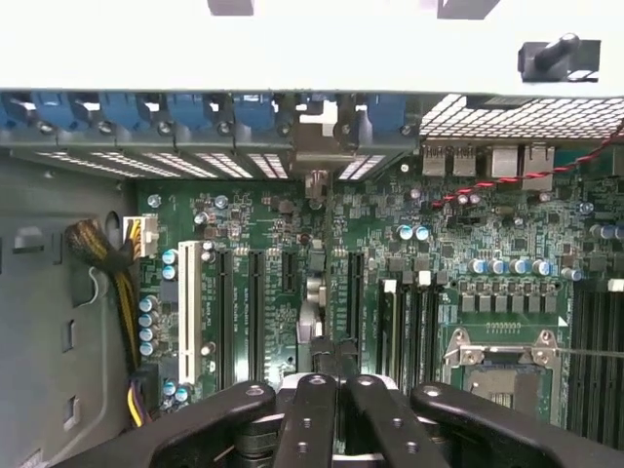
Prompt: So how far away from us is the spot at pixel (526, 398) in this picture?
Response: 9.4 in.

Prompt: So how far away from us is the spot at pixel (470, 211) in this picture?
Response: 9.2 in.

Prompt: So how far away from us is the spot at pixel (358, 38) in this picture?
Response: 3.4 in.

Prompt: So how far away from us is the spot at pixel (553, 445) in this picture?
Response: 3.1 in.

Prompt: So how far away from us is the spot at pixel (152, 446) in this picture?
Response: 3.1 in.

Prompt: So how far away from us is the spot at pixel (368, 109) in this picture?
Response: 4.6 in.

